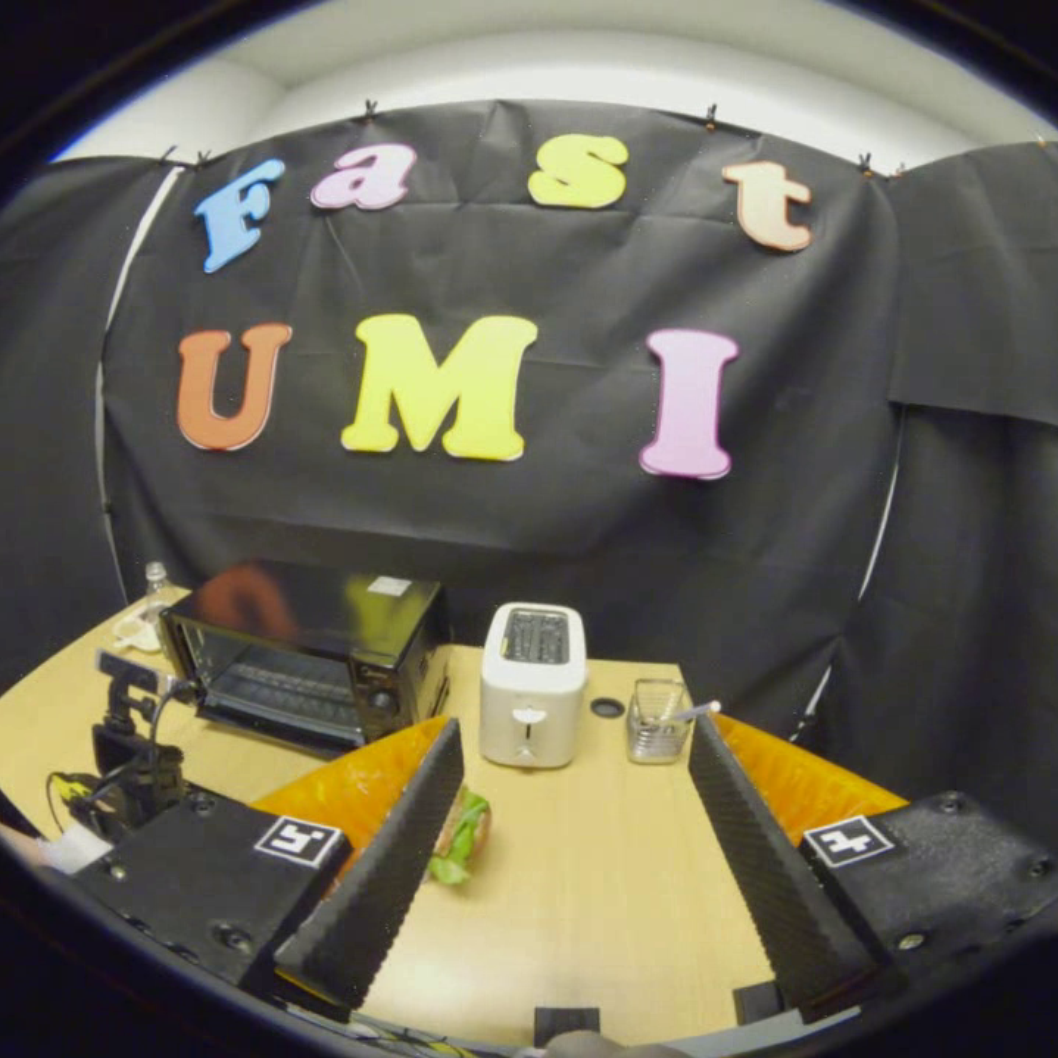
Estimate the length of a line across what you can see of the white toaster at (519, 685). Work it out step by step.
Real size: about 11.5 cm
Edge pixels: (481, 685), (583, 685)
Apparent size = 583 - 481 = 102 px
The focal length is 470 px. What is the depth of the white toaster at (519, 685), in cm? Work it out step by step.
Depth = focal length * real size / apparent size = 470 * 11.5 / 102 = 53.0 cm
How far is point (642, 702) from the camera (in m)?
0.60
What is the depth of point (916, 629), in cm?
66.0
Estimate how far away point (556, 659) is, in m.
0.54
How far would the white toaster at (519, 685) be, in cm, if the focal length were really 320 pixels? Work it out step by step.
Depth = focal length * real size / apparent size = 320 * 11.5 / 102 = 36.1 cm
